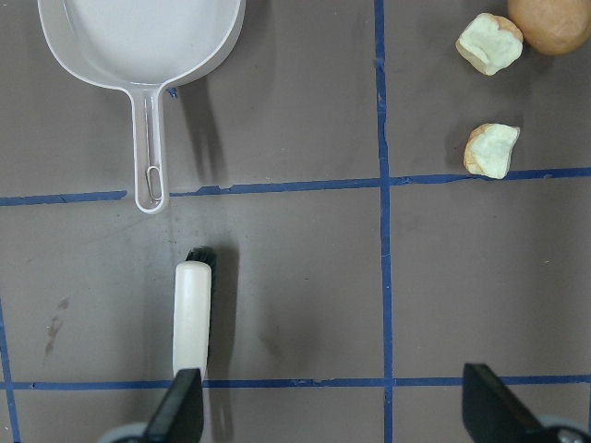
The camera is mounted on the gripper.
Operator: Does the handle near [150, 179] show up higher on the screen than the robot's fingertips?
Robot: Yes.
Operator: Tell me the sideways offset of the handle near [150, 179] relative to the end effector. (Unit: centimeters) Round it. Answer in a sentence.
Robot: Relative to the jaws, the side-to-side position of the handle near [150, 179] is 16cm left.
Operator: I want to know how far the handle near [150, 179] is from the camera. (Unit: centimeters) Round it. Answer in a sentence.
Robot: From the lens, the handle near [150, 179] is about 43cm away.
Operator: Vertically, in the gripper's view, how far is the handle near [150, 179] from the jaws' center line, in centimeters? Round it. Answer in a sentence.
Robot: The gripper's vertical error to the handle near [150, 179], expressed in its own frame, is 7cm up.
